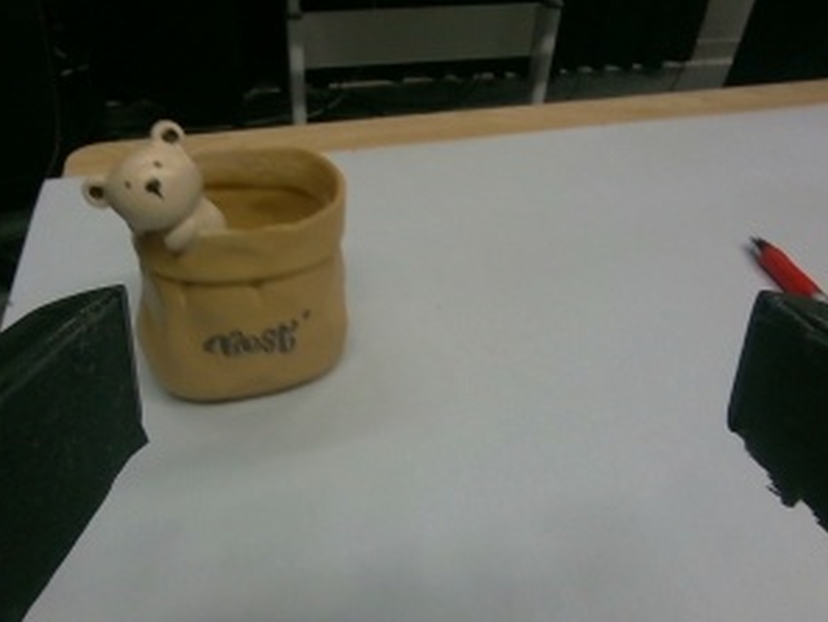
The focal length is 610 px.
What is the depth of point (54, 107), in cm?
129.6
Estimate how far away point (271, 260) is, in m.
0.20
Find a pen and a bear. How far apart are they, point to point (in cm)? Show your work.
Pen: at (787, 277), depth ≈ 30.6 cm
Bear: at (151, 188), depth ≈ 17.8 cm
Gap in the image plane ≈ 27.6 cm
Depth gap = 30.6 − 17.8 = 12.8 cm
Distance = √(gap in the image plane² + depth gap²) = √(27.6² + 12.8²) = 30.4 cm
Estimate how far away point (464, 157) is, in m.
0.42
